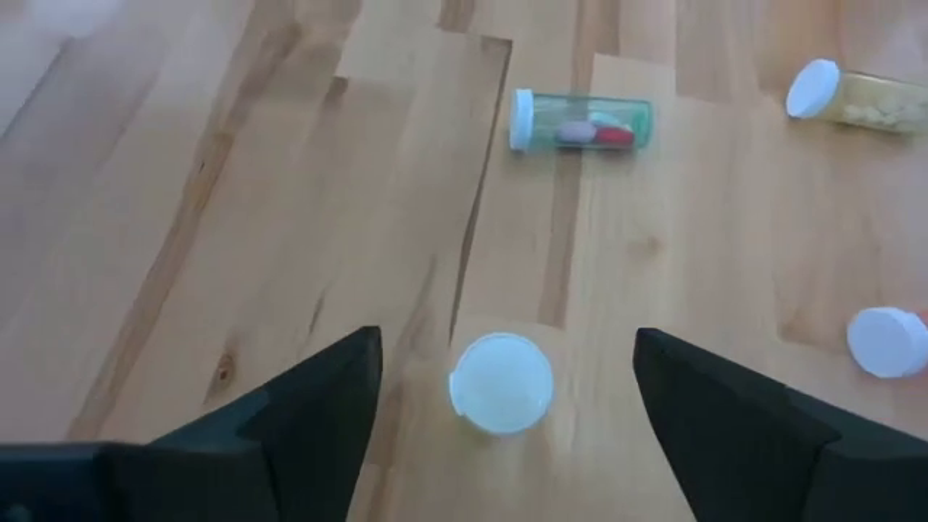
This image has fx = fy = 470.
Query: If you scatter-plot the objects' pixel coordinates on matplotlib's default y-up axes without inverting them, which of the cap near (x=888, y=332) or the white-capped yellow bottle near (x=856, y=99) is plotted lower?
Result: the white-capped yellow bottle
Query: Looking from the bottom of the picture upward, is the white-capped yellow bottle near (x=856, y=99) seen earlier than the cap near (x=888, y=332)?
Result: no
